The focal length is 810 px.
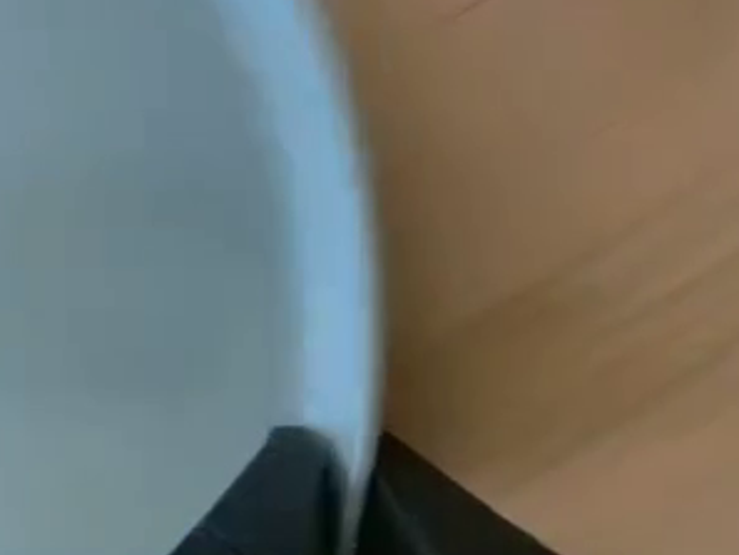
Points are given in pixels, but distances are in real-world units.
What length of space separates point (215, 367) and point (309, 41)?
0.042 metres

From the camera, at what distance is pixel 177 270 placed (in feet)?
0.330

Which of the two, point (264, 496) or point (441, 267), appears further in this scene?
point (441, 267)

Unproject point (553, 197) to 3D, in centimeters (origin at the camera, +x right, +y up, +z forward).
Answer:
(2.1, 0.9, 9.8)

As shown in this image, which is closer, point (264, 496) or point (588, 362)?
point (264, 496)

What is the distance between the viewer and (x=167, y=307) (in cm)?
10.2

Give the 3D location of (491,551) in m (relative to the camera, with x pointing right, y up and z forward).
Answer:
(0.011, -0.024, 0.072)

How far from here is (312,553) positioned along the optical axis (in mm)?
70

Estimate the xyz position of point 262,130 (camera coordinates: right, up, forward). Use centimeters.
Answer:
(-1.3, 1.7, 9.5)

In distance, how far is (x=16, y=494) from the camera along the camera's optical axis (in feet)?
0.363

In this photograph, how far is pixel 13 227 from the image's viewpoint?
0.330 ft

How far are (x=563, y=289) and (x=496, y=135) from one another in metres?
0.020

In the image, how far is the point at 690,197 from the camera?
9.8 cm

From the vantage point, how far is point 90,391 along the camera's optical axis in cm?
10.6

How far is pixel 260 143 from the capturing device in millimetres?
95

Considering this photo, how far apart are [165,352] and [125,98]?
3.3cm

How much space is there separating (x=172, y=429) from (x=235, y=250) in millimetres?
27

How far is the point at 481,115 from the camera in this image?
0.096 m

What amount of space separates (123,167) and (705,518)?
8.7 cm

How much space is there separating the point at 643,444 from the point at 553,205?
0.110 feet

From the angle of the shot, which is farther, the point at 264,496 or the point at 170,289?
the point at 170,289
